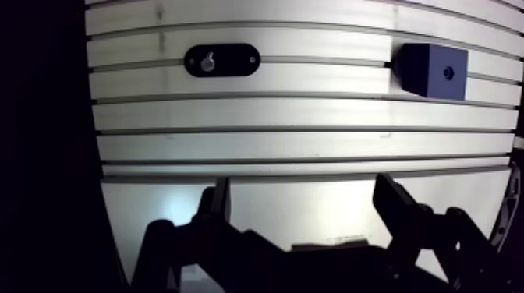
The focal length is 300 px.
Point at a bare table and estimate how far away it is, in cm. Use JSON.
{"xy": [274, 144], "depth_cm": 44.0}
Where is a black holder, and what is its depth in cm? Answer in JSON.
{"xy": [221, 61], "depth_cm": 38.9}
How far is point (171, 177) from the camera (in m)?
0.45
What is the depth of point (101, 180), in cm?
44.5
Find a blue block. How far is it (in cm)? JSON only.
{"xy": [433, 69], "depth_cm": 33.5}
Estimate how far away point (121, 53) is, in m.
0.39
